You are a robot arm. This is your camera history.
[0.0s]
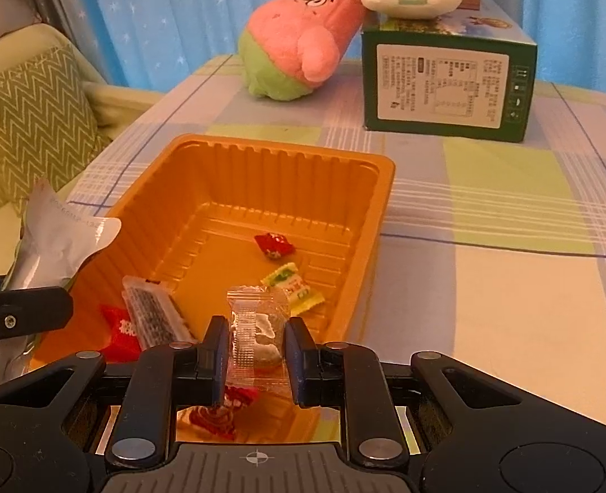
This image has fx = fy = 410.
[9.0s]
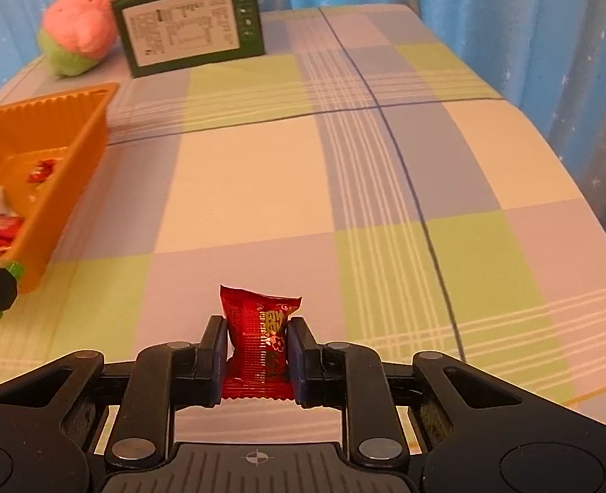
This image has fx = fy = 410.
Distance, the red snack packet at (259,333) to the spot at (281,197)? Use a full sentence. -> The red snack packet at (259,333) and the spot at (281,197) sit about 24.0 centimeters from each other.
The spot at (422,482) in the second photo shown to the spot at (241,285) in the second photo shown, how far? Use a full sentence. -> The direct distance between the spot at (422,482) in the second photo shown and the spot at (241,285) in the second photo shown works out to 26.3 centimeters.
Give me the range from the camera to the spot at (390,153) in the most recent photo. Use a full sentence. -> The distance from the camera to the spot at (390,153) in the most recent photo is 39.9 centimeters.
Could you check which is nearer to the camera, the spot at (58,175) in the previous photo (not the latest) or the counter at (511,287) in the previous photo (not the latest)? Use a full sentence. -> Of the spot at (58,175) in the previous photo (not the latest) and the counter at (511,287) in the previous photo (not the latest), the lower depth value goes to the counter at (511,287) in the previous photo (not the latest).
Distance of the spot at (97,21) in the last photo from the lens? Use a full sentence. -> The scene depth at the spot at (97,21) in the last photo is 53.2 centimeters.
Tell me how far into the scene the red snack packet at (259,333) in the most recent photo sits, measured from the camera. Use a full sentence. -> Along the camera's viewing axis, the red snack packet at (259,333) in the most recent photo is 13.9 centimeters out.
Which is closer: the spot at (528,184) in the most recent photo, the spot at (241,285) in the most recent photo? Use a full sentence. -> For the spot at (528,184) in the most recent photo versus the spot at (241,285) in the most recent photo, closer to the camera is the spot at (241,285) in the most recent photo.
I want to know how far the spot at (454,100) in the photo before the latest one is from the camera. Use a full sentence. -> The distance from the camera to the spot at (454,100) in the photo before the latest one is 44.9 centimeters.
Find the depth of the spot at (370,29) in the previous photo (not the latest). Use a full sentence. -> In camera coordinates, the spot at (370,29) in the previous photo (not the latest) has a depth of 41.9 centimeters.
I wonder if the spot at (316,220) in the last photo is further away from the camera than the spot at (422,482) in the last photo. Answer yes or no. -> yes
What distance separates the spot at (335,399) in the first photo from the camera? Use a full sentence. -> In camera coordinates, the spot at (335,399) in the first photo has a depth of 9.5 centimeters.
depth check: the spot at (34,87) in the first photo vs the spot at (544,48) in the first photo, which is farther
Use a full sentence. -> From the camera's viewpoint, the farther of the spot at (34,87) in the first photo and the spot at (544,48) in the first photo is the spot at (34,87) in the first photo.
